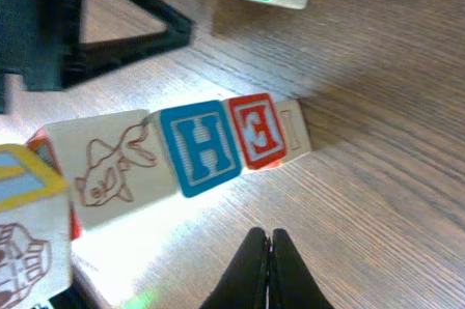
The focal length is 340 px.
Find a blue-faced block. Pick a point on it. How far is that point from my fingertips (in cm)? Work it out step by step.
Where the fingertips would meet: pixel (265, 244), depth ≈ 9.5 cm
Blue-faced block: pixel (193, 122), depth ≈ 12.6 cm
Forward = object depth − fingertip depth = 12.6 − 9.5 = 3.1 cm
Right of the fingertips ≈ -2.7 cm
Down from the fingertips ≈ -3.4 cm
Distance = √(forward² + right² + down²) = √(3.1² + (-2.7)² + (-3.4)²) = 5.3 cm
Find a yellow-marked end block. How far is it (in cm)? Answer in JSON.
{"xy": [2, 193], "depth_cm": 7.9}
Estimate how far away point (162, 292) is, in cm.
28.3
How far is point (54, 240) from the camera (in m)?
0.085
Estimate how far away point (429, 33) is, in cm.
13.9
